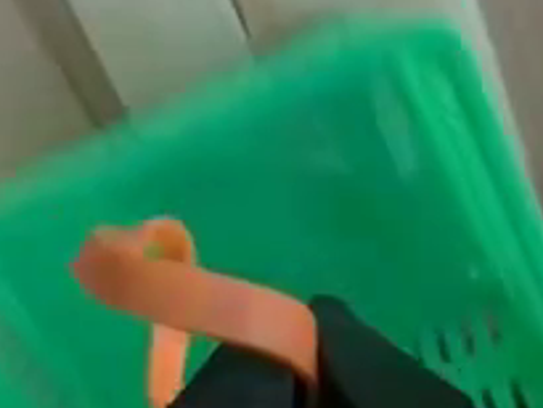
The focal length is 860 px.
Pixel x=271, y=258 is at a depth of 23.4 cm.
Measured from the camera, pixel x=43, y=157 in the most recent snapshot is 22.1 cm away.
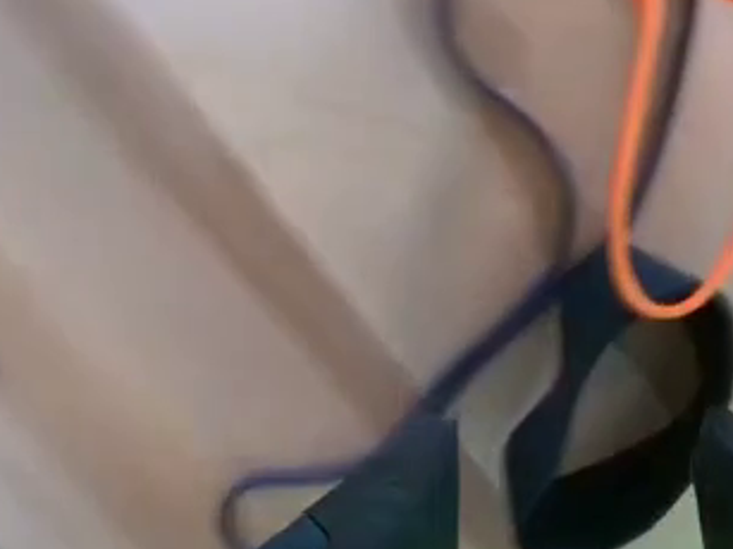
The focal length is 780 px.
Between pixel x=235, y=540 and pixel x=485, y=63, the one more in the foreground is pixel x=485, y=63.
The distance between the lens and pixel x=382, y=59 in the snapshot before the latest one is 14.8 cm.
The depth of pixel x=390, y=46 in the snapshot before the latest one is 14.6 cm.
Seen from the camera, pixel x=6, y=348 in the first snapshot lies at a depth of 23.4 cm.
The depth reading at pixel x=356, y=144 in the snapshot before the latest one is 21.7 cm.
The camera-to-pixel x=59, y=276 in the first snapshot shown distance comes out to 23.6 cm.
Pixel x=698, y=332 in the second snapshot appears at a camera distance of 12.7 cm.
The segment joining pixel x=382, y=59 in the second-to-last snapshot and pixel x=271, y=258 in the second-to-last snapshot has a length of 9.6 cm.
